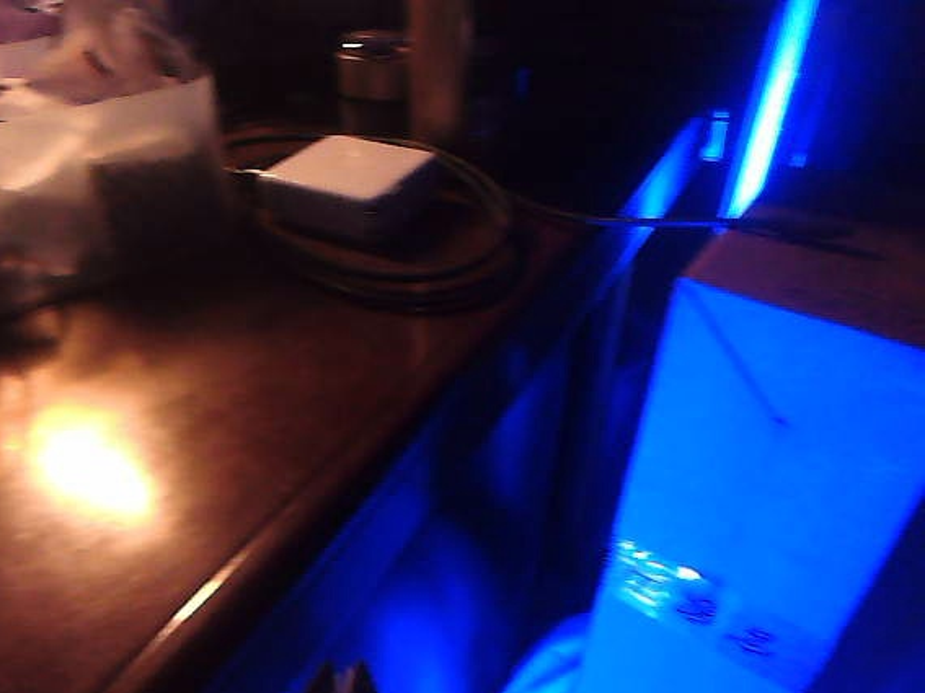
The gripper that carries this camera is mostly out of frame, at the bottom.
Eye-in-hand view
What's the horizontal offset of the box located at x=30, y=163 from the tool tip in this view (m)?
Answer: Left: 0.165 metres.
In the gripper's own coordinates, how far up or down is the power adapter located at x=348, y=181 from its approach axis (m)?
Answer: Down: 0.034 metres.
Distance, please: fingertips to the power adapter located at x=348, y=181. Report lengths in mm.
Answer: About 347 millimetres.
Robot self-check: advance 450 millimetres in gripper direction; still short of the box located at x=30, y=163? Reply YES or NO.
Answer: NO.
